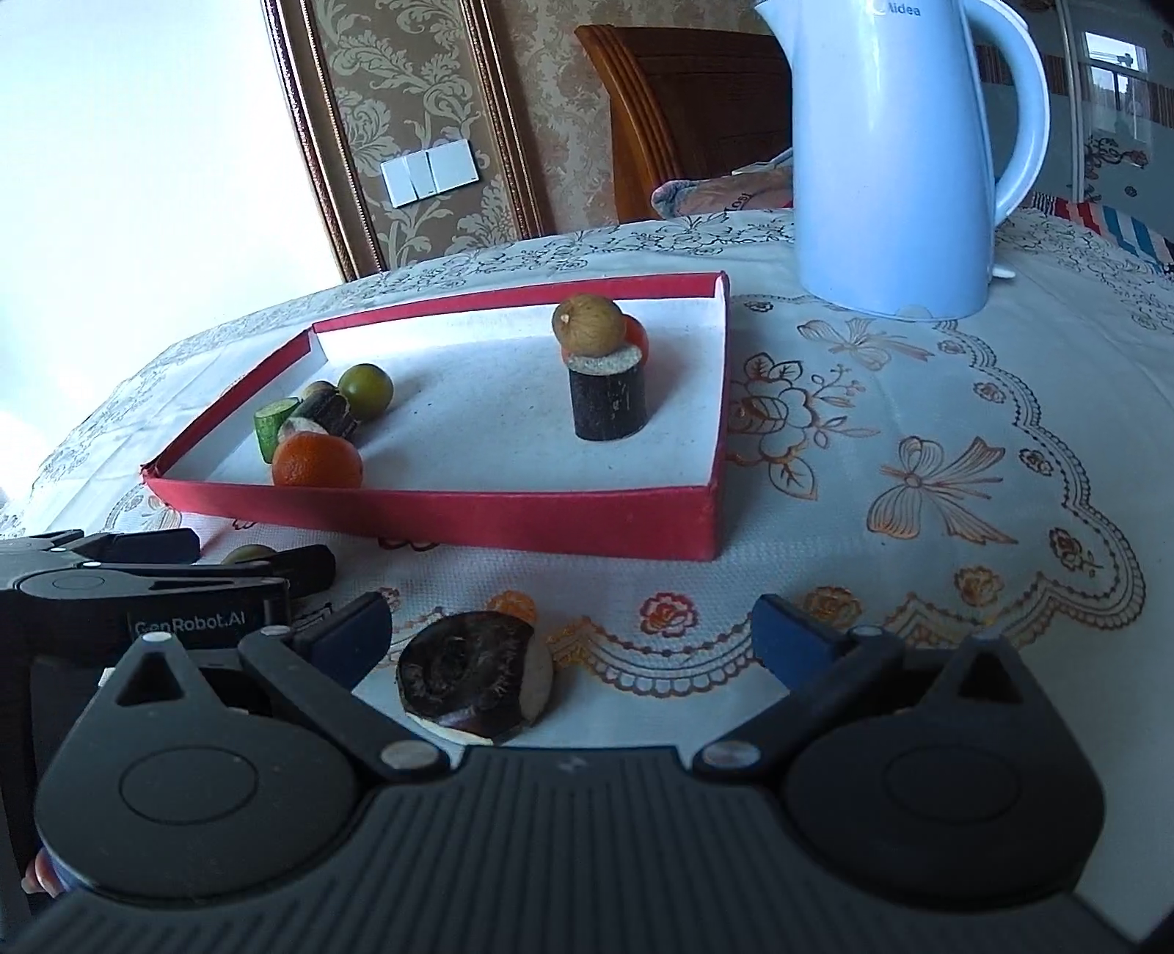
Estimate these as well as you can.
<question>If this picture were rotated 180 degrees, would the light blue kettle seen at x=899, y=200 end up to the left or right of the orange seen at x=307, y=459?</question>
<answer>Left</answer>
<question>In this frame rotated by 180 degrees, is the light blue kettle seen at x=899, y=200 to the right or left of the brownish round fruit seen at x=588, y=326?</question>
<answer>Left</answer>
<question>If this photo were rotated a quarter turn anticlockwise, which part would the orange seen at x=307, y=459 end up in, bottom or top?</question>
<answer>Bottom</answer>
